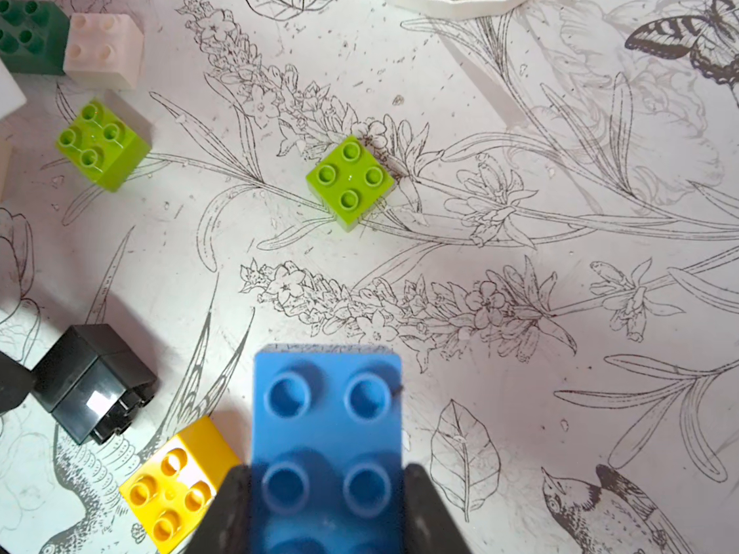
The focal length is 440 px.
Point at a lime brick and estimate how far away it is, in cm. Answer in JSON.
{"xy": [97, 143], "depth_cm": 22.6}
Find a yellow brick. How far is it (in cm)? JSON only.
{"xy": [172, 487], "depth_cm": 18.2}
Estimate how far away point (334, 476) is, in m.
0.09
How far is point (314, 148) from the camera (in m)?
0.24
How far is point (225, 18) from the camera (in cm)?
25.5
